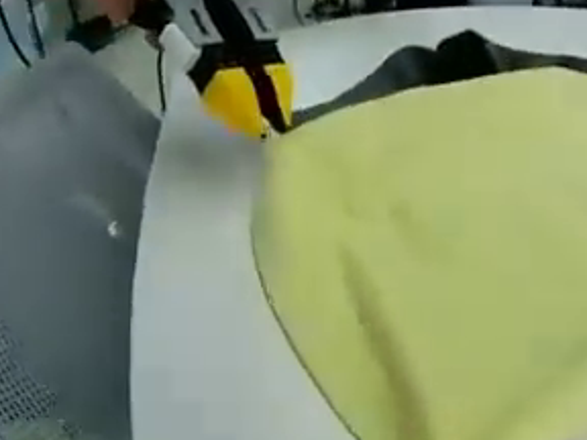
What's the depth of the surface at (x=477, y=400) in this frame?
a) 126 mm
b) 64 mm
a) 126 mm
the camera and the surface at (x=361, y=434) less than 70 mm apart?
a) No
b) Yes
a) No
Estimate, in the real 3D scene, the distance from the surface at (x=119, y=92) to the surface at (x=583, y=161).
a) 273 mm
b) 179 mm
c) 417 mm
c) 417 mm
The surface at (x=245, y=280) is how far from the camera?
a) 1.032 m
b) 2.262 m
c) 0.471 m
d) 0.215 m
d) 0.215 m
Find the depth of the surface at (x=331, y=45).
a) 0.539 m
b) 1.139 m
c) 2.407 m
a) 0.539 m
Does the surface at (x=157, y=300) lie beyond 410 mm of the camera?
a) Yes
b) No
b) No
